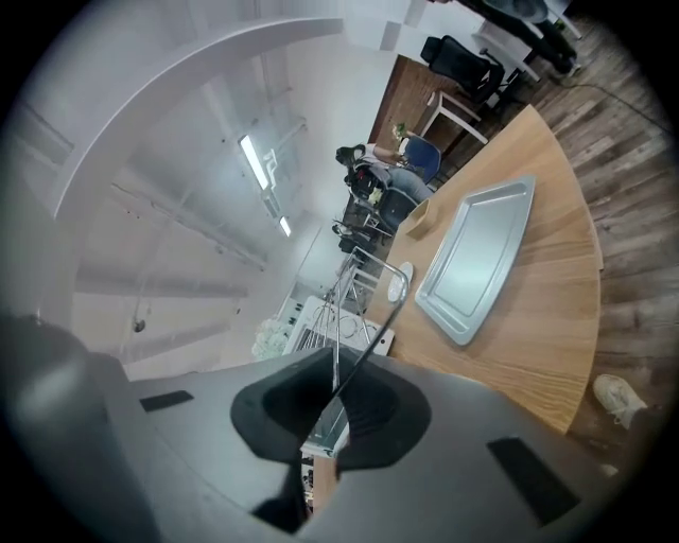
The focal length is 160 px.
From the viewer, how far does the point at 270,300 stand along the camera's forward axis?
18.428 ft

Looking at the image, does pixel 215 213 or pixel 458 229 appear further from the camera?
pixel 215 213

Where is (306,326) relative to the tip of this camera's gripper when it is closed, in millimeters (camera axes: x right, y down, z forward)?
(-70, 90, 269)

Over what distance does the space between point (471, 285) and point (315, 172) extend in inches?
178.01

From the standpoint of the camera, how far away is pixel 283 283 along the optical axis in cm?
575.1

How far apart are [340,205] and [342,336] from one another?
194.33 inches

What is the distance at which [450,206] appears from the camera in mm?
413

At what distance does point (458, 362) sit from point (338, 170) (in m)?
4.172

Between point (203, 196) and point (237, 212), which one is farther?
point (237, 212)

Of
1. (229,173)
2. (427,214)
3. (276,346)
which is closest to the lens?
(276,346)

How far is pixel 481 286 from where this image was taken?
0.218 meters

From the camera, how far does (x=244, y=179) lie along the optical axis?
2.814 metres

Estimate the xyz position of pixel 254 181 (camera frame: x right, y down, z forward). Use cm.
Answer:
(-176.9, -183.4, 292.9)

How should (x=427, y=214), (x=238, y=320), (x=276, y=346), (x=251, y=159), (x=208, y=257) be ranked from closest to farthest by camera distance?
(x=276, y=346) < (x=427, y=214) < (x=251, y=159) < (x=208, y=257) < (x=238, y=320)

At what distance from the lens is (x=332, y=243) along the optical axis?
19.405 ft

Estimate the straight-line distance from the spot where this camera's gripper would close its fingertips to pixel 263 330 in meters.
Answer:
0.391

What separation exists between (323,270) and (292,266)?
1160 mm

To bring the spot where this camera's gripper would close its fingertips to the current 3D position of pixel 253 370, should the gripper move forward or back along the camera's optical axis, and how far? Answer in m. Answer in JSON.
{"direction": "back", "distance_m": 0.039}

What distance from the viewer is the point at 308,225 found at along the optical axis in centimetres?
589.4

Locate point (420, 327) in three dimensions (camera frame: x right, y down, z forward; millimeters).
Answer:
(195, 139, 336)

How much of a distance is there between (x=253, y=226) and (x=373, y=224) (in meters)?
3.226

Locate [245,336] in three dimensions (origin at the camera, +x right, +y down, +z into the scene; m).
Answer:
(-3.425, 2.573, 5.216)

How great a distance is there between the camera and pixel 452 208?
1.295ft

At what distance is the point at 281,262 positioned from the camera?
578.4cm

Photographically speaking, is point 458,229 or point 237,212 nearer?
point 458,229

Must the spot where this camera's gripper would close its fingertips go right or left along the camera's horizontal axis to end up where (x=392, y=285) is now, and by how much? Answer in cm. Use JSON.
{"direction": "right", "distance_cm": 21.9}

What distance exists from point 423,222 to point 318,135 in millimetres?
3530
